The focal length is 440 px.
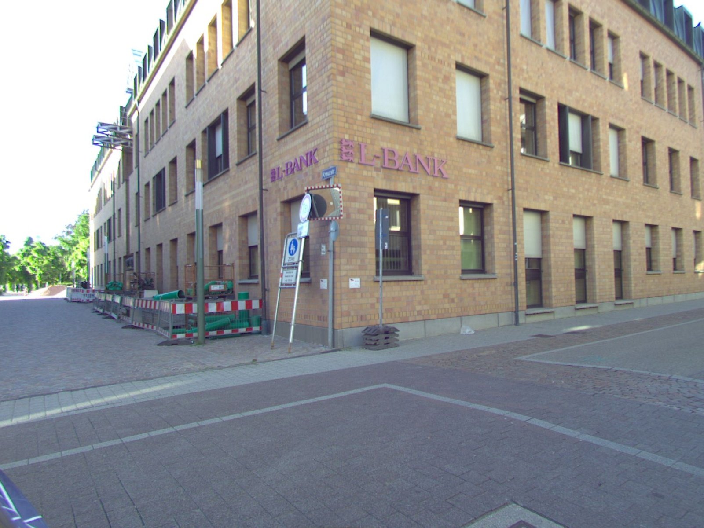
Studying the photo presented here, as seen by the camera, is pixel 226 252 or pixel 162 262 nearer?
pixel 226 252

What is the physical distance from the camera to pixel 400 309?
10527 mm

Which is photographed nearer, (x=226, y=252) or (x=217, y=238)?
(x=226, y=252)

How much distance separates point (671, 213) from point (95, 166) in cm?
5228

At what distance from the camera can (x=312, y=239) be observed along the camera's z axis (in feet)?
33.6

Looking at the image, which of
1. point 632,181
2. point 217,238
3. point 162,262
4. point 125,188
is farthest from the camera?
point 125,188

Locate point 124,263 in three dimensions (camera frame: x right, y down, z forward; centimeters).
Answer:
(-1725, -3, 3293)

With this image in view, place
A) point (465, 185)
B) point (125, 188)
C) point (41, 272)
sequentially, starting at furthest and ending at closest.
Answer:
1. point (41, 272)
2. point (125, 188)
3. point (465, 185)

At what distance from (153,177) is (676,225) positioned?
1058 inches

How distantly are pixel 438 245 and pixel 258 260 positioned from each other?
16.9 ft

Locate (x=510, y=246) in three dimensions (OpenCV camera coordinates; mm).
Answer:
(4707, -516, 13169)

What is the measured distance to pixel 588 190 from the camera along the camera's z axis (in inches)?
638

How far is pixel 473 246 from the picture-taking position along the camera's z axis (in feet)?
43.6

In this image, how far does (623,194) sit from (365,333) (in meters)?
14.3

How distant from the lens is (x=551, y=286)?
1465cm

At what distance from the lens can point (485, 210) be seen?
13115 millimetres

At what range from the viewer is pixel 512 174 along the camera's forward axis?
13.2 meters

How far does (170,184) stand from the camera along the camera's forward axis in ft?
70.5

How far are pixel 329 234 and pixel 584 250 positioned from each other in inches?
456

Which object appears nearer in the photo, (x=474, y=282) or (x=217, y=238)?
(x=474, y=282)

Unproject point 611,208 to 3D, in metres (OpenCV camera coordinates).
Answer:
(10.11, -2.11, 17.25)

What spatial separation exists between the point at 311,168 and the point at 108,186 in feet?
120

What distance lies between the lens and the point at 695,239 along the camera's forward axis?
2370cm
